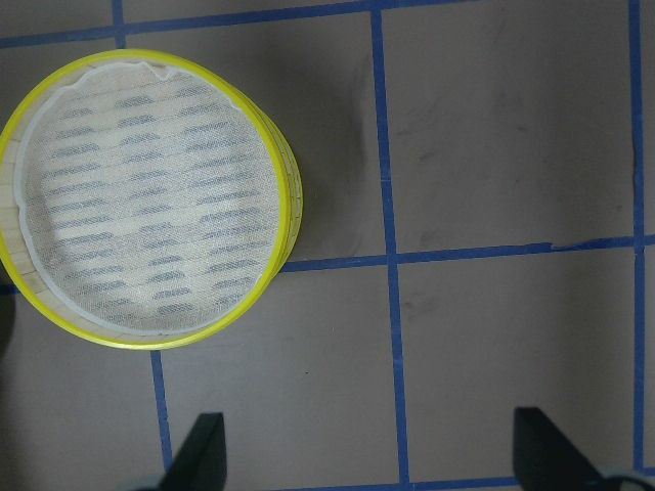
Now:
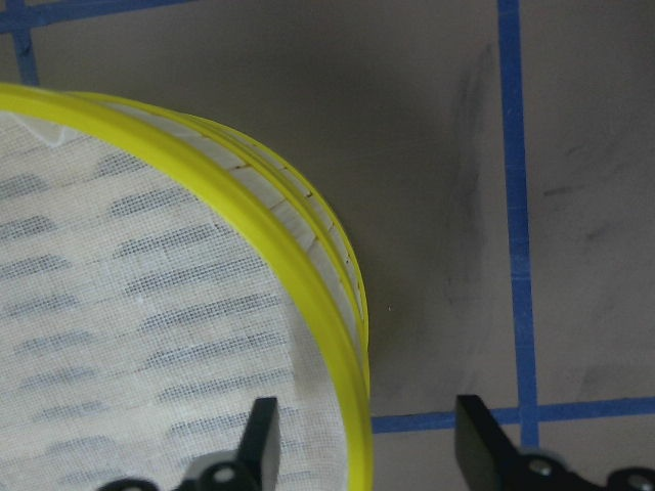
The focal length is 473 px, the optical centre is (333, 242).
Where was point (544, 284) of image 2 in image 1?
[398, 183]
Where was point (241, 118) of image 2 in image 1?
[238, 88]
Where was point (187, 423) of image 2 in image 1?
[209, 214]
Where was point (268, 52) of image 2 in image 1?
[254, 54]
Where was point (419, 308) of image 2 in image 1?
[331, 196]
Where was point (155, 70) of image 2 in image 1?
[193, 60]
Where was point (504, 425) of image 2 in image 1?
[378, 265]
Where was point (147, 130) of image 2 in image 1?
[207, 70]
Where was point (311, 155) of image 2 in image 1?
[275, 109]
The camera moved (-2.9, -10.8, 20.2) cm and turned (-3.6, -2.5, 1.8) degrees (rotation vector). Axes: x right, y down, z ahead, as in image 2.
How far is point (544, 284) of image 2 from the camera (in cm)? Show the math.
Same point in image 1: (398, 183)
Lens distortion: small
Corrected for the turn = (398, 183) rotated by (3.6, 2.5, -1.8) degrees = (418, 150)
Shift in y = 150 - 284 = -134 px
Pixels from centre = 150 - 242 = -92 px
Depth = (focal length * move down - pixels from centre * move ahead) / shift = (473 * (-10.8) - (-92) * 20.2) / (-134) = (-5108.4 - (-1858.4)) / (-134) = -3250 / (-134) = 24.3 cm
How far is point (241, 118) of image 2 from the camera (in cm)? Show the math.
Same point in image 1: (238, 88)
Lens distortion: small
Corrected for the turn = (238, 88) rotated by (3.6, 2.5, -1.8) degrees = (252, 59)
Shift in y = 59 - 118 = -59 px
Pixels from centre = 59 - 242 = -183 px
Depth = (focal length * move down - pixels from centre * move ahead) / shift = (473 * (-10.8) - (-183) * 20.2) / (-59) = (-5108.4 - (-3696.6)) / (-59) = -1411.8 / (-59) = 23.9 cm
